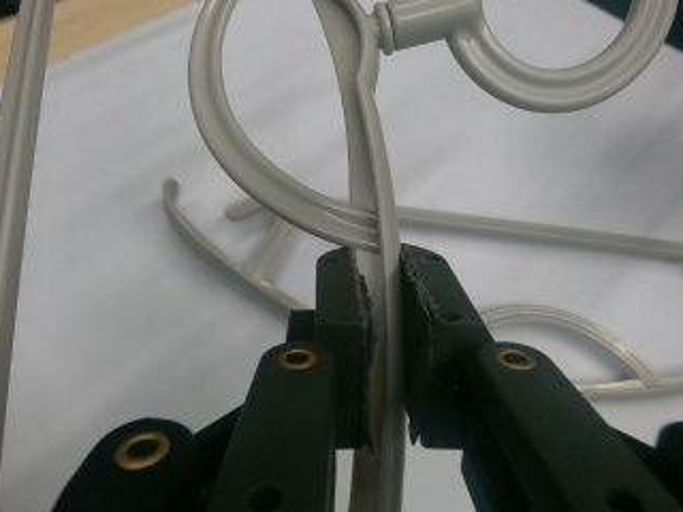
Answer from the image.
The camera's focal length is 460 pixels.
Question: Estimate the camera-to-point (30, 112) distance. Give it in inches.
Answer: 4.3 in

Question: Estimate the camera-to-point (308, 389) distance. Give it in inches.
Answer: 2.5 in

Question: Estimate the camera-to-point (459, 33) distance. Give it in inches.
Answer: 4.3 in

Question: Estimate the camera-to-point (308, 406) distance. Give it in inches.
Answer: 2.3 in

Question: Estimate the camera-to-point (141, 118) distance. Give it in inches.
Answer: 11.9 in

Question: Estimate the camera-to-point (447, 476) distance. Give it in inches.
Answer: 8.4 in

